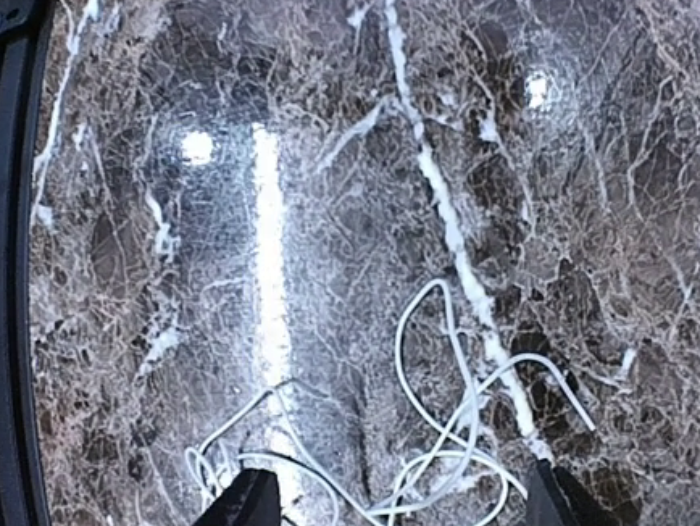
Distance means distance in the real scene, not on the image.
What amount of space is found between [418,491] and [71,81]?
24.4 cm

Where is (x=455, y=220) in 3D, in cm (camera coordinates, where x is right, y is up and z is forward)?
(3.7, 1.5, 18.8)

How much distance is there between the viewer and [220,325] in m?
0.209

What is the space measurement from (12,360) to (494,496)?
0.753 ft

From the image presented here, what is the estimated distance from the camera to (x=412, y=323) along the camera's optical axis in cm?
19.0

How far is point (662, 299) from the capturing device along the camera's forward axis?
0.167 m

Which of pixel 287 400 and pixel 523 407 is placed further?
pixel 287 400

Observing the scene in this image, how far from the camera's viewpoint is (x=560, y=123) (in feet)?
0.593

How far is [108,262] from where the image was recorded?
22.7cm

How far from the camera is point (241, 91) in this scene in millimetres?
216

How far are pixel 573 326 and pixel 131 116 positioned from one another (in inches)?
7.97

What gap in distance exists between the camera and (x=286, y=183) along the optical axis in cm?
20.7

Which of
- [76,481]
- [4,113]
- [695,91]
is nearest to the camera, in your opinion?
[695,91]

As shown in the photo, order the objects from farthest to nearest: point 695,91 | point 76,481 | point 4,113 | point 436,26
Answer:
point 4,113 > point 76,481 > point 436,26 > point 695,91

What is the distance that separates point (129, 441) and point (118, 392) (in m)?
0.021

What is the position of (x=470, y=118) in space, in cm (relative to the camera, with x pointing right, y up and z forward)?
(4.3, 5.2, 19.0)

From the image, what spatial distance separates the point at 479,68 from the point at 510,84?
0.013 meters

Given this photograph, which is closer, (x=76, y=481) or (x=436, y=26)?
(x=436, y=26)

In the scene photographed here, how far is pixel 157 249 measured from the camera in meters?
0.220

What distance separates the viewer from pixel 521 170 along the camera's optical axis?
0.602 feet

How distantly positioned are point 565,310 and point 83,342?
20.0 centimetres

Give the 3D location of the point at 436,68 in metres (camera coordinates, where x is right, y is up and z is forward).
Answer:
(0.032, 0.072, 0.195)

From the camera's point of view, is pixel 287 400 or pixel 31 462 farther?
pixel 31 462
